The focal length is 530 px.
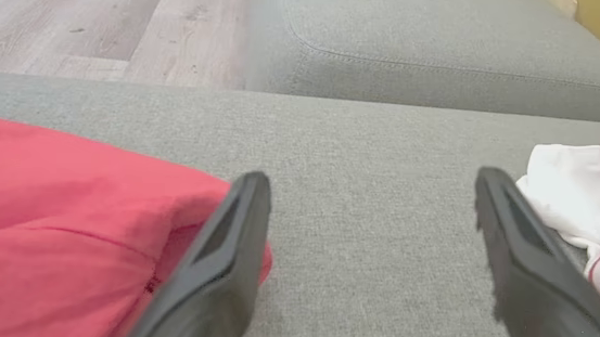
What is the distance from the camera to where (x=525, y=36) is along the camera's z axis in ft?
2.332

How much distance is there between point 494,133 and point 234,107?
21.0 cm

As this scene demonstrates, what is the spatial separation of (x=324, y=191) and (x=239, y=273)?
23.5cm

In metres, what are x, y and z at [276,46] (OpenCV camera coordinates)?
(-0.030, -0.159, 0.687)

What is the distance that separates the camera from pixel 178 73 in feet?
4.018

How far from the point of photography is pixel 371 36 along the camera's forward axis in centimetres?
65.5

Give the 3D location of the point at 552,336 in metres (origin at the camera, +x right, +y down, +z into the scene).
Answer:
(0.034, 0.023, 0.068)

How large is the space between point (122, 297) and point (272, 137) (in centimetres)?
20.9

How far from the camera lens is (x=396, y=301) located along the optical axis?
0.254m

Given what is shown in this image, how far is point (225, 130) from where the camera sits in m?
0.373

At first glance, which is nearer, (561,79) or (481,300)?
(481,300)

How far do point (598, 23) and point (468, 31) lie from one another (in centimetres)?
37.0

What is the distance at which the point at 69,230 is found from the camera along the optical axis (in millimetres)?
177

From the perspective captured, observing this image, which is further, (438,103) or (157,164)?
(438,103)

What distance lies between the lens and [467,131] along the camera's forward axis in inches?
16.47

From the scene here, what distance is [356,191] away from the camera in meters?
0.322

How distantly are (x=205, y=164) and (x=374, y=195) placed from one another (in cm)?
10.4

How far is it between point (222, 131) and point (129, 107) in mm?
74

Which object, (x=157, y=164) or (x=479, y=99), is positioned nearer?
(x=157, y=164)

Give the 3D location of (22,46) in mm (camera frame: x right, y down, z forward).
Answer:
(-617, -276, 1247)

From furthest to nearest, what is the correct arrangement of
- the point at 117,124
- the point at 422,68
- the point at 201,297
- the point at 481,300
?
the point at 422,68
the point at 117,124
the point at 481,300
the point at 201,297

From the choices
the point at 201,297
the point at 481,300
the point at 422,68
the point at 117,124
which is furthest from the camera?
the point at 422,68

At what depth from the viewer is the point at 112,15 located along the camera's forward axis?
4.773 feet
